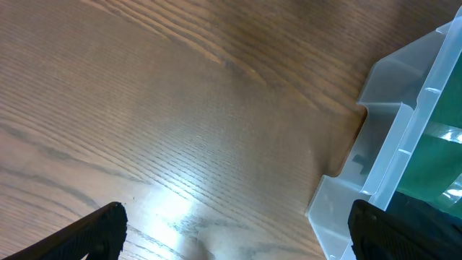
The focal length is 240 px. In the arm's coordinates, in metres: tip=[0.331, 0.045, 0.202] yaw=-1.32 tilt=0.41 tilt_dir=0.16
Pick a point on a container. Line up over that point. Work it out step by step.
Container: at (409, 75)
Spot straight below the gripper: (225, 148)
Offset right in the image ≈ 0.190 m
Offset up in the image ≈ 0.085 m
Image right, in the arm's axes = (cos(yaw), sin(yaw)) = (cos(-1.32), sin(-1.32)) = (0.248, -0.969)
Image up, in the arm's axes = (-sin(yaw), cos(yaw)) = (0.969, 0.248)
Move = offset right × image right + offset up × image up = 0.190 × (0.248, -0.969) + 0.085 × (0.969, 0.248) = (0.129, -0.163) m
Target = tip + move = (0.331, 0.045) + (0.129, -0.163) = (0.460, -0.118) m
Distance to move = √(0.129² + (-0.163)²) = 0.208 m
Lined up already (within 0.02 m)? 0.208 ≥ 0.02, so no
